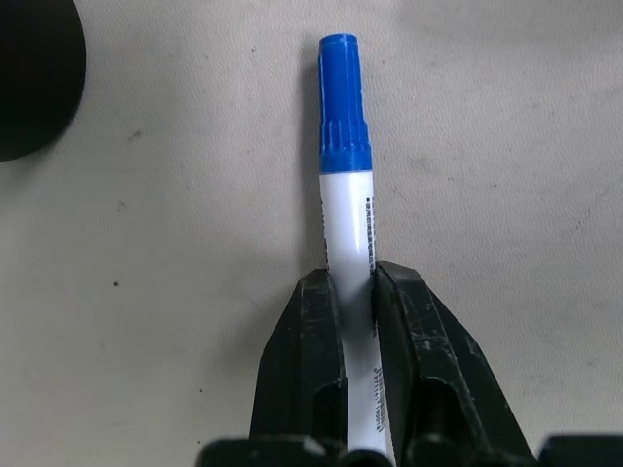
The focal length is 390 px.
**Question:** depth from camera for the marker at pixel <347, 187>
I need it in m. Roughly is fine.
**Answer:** ~0.09m

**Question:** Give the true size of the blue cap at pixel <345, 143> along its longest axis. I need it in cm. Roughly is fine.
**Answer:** ~3cm

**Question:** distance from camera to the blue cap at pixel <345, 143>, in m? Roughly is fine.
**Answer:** ~0.09m

